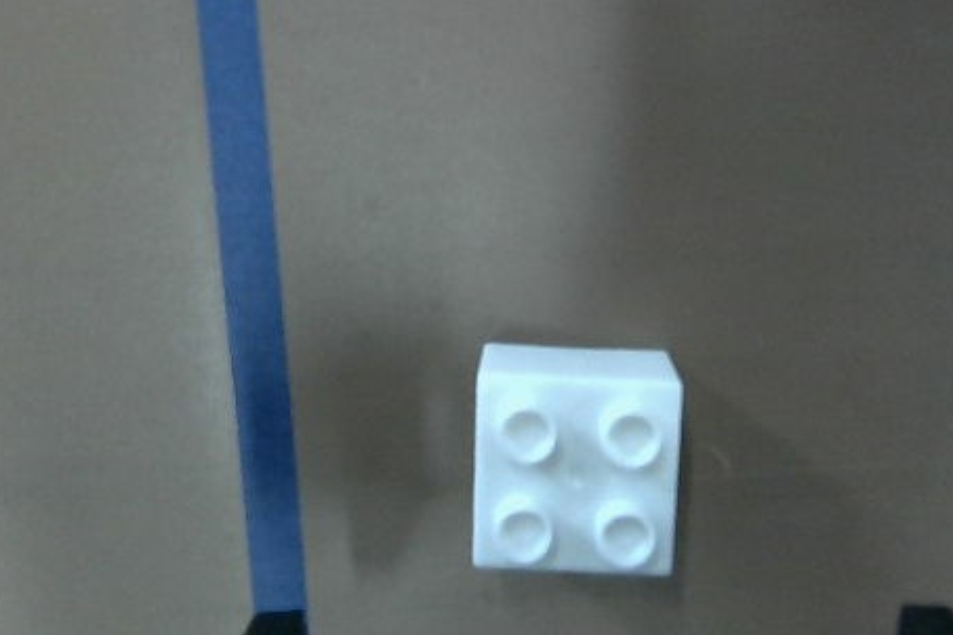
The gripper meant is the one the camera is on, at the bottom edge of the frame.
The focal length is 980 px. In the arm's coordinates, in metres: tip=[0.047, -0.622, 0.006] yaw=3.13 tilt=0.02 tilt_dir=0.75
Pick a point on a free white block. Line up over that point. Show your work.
Free white block: at (575, 423)
Going straight down, the gripper lands at: (601, 573)
Offset right in the image ≈ -0.004 m
Offset up in the image ≈ 0.033 m
Image right, in the arm's axes = (cos(yaw), sin(yaw)) = (cos(3.13), sin(3.13)) = (-1.000, 0.012)
Image up, in the arm's axes = (-sin(yaw), cos(yaw)) = (-0.012, -1.000)
Move = offset right × image right + offset up × image up = -0.004 × (-1.000, 0.012) + 0.033 × (-0.012, -1.000) = (0.004, -0.033) m
New position = tip + move = (0.047, -0.622) + (0.004, -0.033) = (0.051, -0.655) m
Length of the move = √(0.004² + (-0.033)²) = 0.033 m
Lined up already (within 0.02 m)? 0.033 ≥ 0.02, so no
